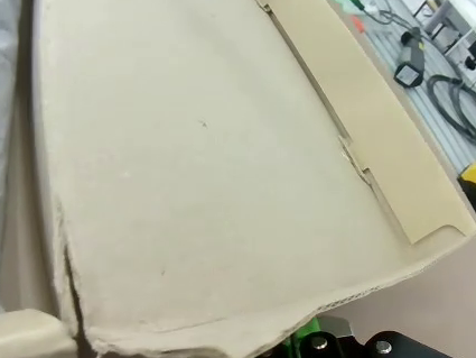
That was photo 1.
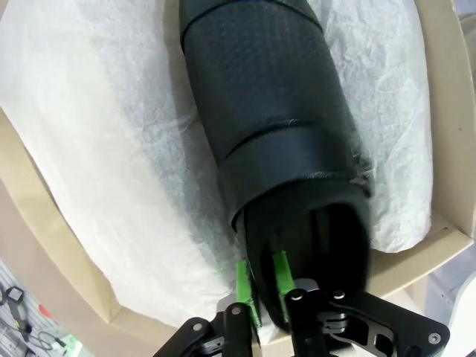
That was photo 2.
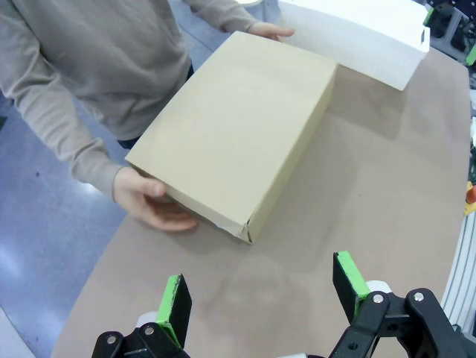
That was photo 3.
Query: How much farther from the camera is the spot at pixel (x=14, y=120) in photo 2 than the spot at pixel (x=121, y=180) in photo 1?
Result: 97 millimetres
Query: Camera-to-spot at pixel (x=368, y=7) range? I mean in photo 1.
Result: 753 millimetres
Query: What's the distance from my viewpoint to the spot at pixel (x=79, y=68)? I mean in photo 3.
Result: 423 millimetres
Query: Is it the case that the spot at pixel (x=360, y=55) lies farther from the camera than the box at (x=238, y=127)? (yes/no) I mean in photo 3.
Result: yes
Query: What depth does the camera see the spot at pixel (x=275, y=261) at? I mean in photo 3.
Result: 425 millimetres
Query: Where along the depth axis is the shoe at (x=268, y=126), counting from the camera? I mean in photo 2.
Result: 105 millimetres
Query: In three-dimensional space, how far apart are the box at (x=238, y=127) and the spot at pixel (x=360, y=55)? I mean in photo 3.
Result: 366 millimetres
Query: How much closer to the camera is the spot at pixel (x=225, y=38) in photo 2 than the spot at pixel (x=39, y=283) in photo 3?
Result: 1262 millimetres
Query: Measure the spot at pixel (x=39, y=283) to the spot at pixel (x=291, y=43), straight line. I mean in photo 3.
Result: 1952 millimetres
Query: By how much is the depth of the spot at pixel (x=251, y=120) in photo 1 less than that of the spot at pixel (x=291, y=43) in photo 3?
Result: 412 millimetres
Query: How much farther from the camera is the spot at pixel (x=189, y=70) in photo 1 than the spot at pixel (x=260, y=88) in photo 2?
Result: 61 millimetres
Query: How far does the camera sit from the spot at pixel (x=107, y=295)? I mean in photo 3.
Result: 424 millimetres
